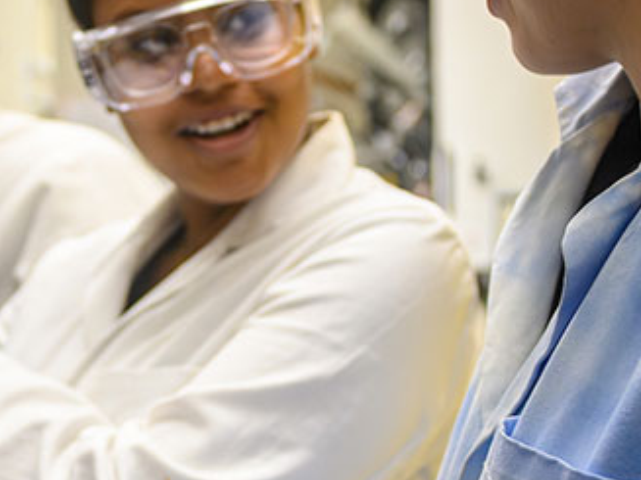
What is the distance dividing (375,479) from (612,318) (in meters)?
0.58

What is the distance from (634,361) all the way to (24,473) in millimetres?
732

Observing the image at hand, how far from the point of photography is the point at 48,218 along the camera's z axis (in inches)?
82.4

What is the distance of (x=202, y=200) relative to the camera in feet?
5.63

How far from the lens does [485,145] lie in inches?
138

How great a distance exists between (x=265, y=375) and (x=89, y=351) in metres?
0.37

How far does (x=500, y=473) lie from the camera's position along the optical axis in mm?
899

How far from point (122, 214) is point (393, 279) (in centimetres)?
77

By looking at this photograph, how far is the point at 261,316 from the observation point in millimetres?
1452

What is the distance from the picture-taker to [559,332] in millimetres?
944

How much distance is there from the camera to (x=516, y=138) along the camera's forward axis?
3.44m

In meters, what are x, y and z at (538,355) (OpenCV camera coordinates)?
(0.13, 0.07, 0.94)

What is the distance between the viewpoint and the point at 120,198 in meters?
2.13

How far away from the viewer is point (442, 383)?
1466 millimetres

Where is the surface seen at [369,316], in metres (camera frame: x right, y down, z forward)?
(0.04, 0.07, 1.42)

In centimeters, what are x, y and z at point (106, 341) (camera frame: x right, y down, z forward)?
(-24, 11, 168)
